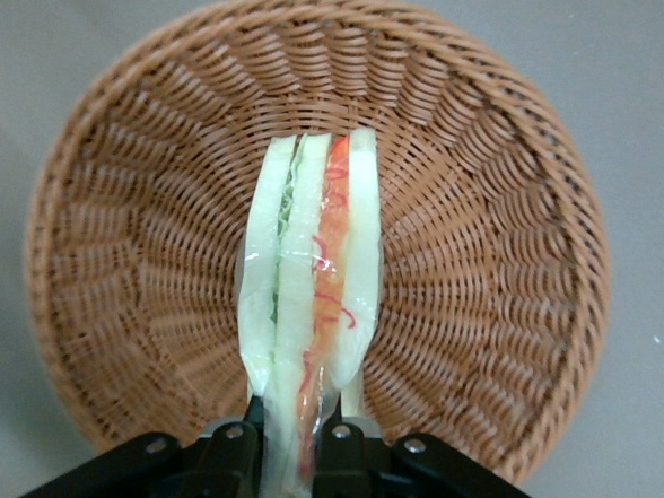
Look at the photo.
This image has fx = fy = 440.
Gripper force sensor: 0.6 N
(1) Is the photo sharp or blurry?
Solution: Fairly sharp, slightly grainy
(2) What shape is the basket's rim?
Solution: The basket's rim is round.
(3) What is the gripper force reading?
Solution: The gripper force sensor reads 0.6 N.
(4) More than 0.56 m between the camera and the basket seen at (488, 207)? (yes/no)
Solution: No
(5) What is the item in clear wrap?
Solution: It is a sandwich on white bread.
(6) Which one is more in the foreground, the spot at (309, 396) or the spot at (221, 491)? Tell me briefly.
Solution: The spot at (221, 491) is nearer the lens.
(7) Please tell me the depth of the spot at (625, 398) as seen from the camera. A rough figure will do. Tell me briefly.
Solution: 0.27 m, roughly.
